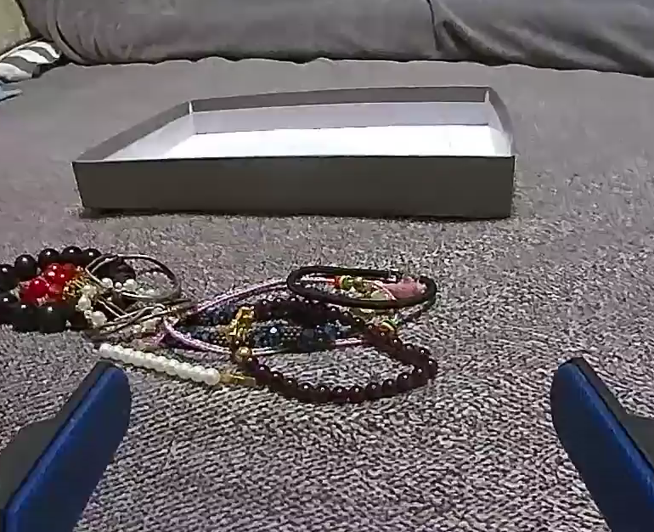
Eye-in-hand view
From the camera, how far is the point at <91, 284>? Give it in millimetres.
226 millimetres
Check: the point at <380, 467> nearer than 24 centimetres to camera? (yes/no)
yes
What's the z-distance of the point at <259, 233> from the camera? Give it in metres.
0.288 metres
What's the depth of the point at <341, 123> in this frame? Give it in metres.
0.462 metres
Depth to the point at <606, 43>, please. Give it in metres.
0.653 metres
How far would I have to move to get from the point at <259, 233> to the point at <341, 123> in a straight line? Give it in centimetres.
21.2 centimetres
